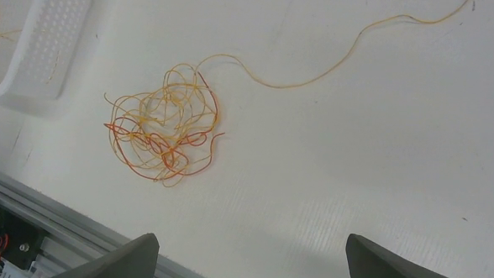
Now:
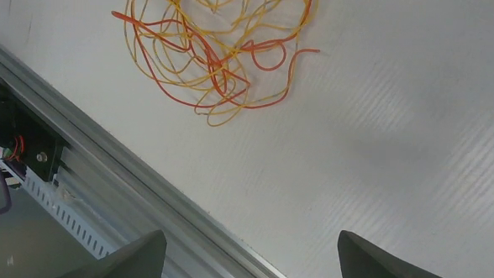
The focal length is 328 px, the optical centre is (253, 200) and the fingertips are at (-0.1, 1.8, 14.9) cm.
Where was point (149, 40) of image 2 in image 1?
[124, 143]
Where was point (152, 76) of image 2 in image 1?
[127, 163]
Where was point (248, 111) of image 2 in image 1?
[188, 177]
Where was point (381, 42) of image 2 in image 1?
[258, 127]
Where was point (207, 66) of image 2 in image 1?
[161, 155]
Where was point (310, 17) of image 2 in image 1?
[218, 120]
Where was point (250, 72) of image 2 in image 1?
[187, 155]
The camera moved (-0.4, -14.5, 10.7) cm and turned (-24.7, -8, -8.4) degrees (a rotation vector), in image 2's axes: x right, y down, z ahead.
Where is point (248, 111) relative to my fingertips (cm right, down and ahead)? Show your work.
Same point in image 1: (188, 177)
Lens distortion: small
With the camera's turn undone = (188, 177) rotated by (24.7, 8, 8.4) degrees = (245, 15)
Parallax in y = 15 - 111 = -96 px
Pixels from centre = 15 - 200 = -185 px
Depth = (focal length × move down - pixels from centre × move ahead) / parallax = (328 × (-14.5) - (-185) × 10.7) / (-96) = (-4756 - (-1979.5)) / (-96) = -2776.5 / (-96) = 28.9 cm
Right of the camera = (x - centre x) × depth / focal length = (248 - 253) × 28.9 / 328 = -0.4 cm
Down from the camera = (y - centre y) × depth / focal length = (111 - 200) × 28.9 / 328 = -7.8 cm
From the fingertips = (right, down, depth) - fingertips = (-0.4, -7.8, 28.9) - (-0.1, 1.8, 14.9) = (-0.3, -9.6, 14.0) cm
Is that point where the fingertips would close? no
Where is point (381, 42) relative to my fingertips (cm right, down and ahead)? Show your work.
Same point in image 1: (258, 127)
Lens distortion: small
With the camera's turn undone = (258, 127) rotated by (24.7, 8, 8.4) degrees = (337, -46)
Parallax in y = -46 - 42 = -88 px
Pixels from centre = -46 - 200 = -246 px
Depth = (focal length × move down - pixels from centre × move ahead) / parallax = (328 × (-14.5) - (-246) × 10.7) / (-88) = (-4756 - (-2632.2)) / (-88) = -2123.8 / (-88) = 24.1 cm
Right of the camera = (x - centre x) × depth / focal length = (381 - 253) × 24.1 / 328 = 9.4 cm
Down from the camera = (y - centre y) × depth / focal length = (42 - 200) × 24.1 / 328 = -11.6 cm
From the fingertips = (right, down, depth) - fingertips = (9.4, -11.6, 24.1) - (-0.1, 1.8, 14.9) = (9.5, -13.4, 9.2) cm
Is that point where the fingertips would close? no
